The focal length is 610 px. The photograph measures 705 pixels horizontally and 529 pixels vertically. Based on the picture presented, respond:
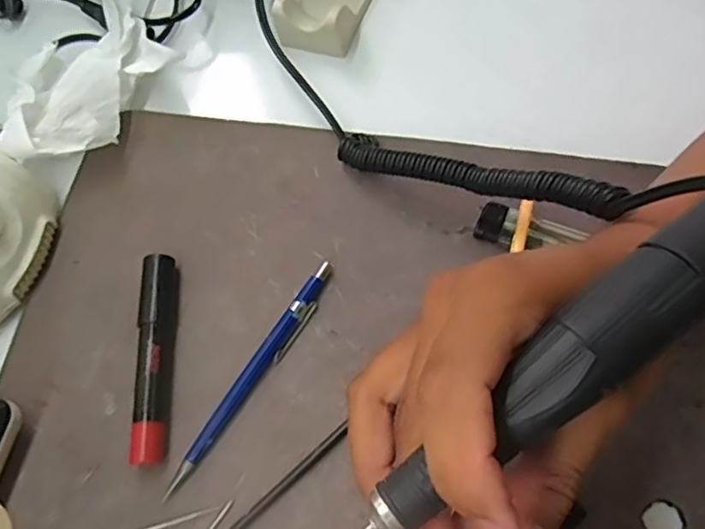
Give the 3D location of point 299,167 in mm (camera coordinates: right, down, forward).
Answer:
(-31, -58, 366)

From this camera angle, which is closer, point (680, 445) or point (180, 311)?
point (680, 445)

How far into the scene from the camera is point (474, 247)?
33.8 cm

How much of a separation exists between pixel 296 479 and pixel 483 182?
0.17m

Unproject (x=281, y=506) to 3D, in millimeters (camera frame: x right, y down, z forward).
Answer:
(-34, 117, 297)

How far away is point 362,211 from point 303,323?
0.07 meters

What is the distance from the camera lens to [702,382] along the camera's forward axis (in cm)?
30.5

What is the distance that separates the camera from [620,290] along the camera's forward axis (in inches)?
7.02

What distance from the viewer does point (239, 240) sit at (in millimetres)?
352

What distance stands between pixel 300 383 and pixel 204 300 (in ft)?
0.24

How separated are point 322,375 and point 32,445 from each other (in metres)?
0.15

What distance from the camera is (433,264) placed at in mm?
333

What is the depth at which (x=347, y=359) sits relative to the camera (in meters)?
0.32

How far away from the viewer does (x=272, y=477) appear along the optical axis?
0.990 feet

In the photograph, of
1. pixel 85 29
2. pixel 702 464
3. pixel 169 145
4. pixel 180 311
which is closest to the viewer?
pixel 702 464

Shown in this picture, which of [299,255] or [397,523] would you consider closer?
[397,523]

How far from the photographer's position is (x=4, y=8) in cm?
42.8

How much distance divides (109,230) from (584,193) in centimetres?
26.0

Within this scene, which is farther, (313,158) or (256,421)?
(313,158)

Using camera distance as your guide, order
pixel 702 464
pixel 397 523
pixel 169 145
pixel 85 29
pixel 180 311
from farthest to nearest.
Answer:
pixel 85 29, pixel 169 145, pixel 180 311, pixel 702 464, pixel 397 523

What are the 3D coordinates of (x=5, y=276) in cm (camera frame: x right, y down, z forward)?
(-18.3, 0.6, 32.7)

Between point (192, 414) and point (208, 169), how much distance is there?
0.472 feet

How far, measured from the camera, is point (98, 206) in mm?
364
